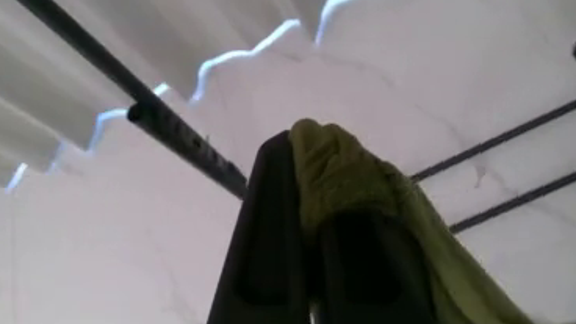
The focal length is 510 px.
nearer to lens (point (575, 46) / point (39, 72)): point (575, 46)
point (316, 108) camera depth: 1.4m
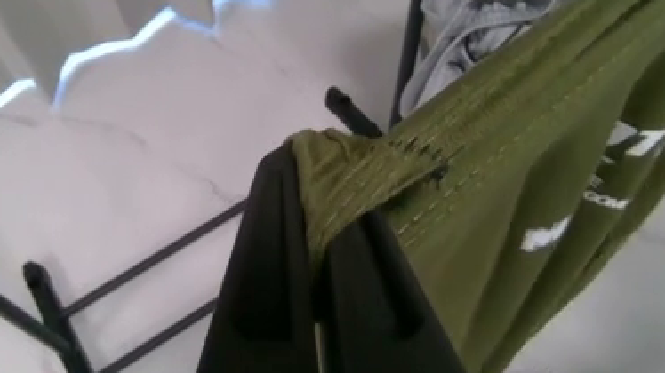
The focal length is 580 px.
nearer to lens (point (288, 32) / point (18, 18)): point (18, 18)
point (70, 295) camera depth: 1.0m
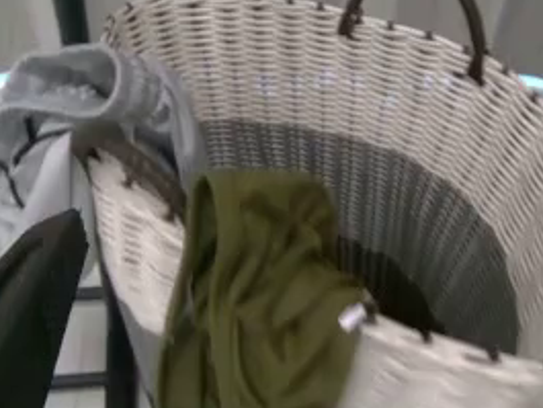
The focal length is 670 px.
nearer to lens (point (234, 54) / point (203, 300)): point (203, 300)
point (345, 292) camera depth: 0.4m
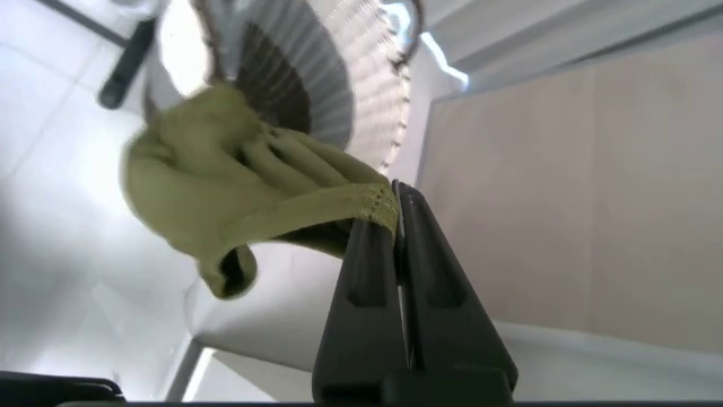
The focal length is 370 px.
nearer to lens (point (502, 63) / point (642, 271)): point (642, 271)
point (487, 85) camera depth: 1.3m
